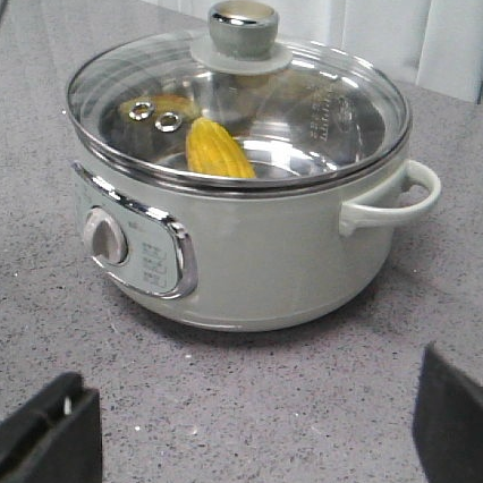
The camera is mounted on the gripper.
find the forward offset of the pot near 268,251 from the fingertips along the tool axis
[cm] 22.1 cm.
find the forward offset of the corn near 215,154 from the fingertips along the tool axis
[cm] 33.2 cm.
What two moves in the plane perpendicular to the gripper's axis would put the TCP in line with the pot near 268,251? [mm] Right 10 mm / down 46 mm.
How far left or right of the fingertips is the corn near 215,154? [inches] Left 1.1 in.
